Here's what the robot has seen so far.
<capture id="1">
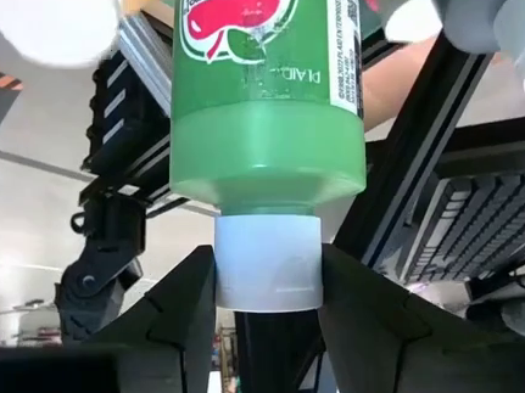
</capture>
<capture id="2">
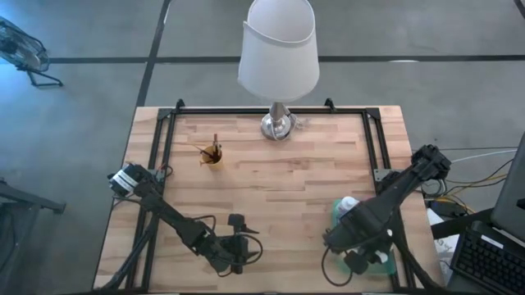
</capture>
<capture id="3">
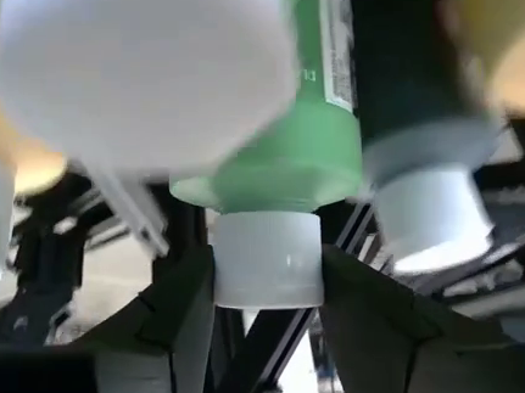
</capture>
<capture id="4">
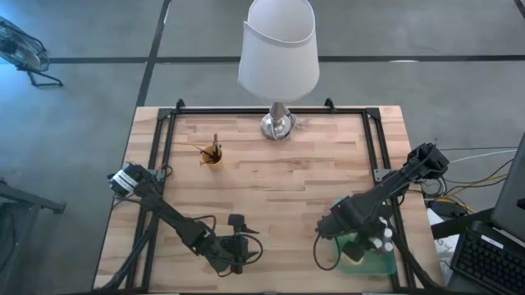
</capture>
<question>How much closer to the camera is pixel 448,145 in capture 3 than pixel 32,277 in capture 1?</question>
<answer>128.1 in</answer>
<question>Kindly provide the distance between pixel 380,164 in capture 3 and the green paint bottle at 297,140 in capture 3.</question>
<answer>Around 1.4 in</answer>
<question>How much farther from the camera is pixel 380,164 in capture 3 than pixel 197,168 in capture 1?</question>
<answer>1.0 in</answer>
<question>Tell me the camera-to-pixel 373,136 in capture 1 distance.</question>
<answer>Around 17.4 in</answer>
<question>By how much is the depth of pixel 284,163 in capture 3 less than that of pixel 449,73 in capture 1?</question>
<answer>4.3 in</answer>
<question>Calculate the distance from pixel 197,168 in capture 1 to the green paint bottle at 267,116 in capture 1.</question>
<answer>Around 0.7 in</answer>
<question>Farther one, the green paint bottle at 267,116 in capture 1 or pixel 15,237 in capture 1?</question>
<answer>Pixel 15,237 in capture 1</answer>
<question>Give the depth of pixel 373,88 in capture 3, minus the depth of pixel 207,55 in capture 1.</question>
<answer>0.9 in</answer>
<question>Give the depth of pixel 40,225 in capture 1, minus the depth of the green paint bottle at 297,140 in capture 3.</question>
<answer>98.4 in</answer>
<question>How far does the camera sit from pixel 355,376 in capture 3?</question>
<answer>Around 3.2 in</answer>
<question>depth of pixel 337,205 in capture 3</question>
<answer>Around 8.0 in</answer>
